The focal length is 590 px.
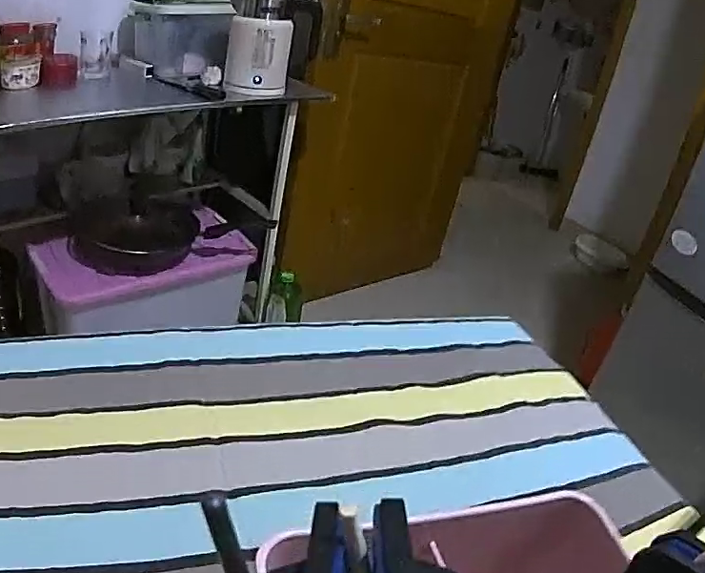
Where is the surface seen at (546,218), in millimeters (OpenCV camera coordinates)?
(1100, -406, 3217)

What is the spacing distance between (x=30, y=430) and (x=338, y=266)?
1.572 meters

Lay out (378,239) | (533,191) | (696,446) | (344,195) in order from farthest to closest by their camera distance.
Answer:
(533,191) → (378,239) → (344,195) → (696,446)

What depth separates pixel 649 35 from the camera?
2.478 metres

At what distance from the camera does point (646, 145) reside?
8.675 feet

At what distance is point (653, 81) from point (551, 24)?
4.180 ft

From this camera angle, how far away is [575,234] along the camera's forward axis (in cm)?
302.3

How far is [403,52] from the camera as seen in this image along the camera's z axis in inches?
63.95

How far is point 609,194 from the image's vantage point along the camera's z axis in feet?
9.419

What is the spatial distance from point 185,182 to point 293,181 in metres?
0.300

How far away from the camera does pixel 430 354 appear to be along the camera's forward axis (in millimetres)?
560

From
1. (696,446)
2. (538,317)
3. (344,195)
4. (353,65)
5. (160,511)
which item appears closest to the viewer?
(160,511)

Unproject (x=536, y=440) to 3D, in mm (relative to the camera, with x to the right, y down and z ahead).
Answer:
(154, 125, 457)

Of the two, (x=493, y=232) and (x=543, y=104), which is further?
(x=543, y=104)

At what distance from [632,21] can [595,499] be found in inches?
113.92

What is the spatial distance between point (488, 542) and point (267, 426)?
233mm

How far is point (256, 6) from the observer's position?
117.2 cm

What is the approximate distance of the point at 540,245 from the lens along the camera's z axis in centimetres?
283.5

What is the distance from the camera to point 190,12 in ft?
4.076

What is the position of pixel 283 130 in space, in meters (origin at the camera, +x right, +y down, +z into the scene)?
(-0.165, -0.379, 1.377)

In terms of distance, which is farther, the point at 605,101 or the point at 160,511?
the point at 605,101

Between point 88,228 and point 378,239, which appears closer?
point 88,228

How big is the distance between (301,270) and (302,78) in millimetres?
600
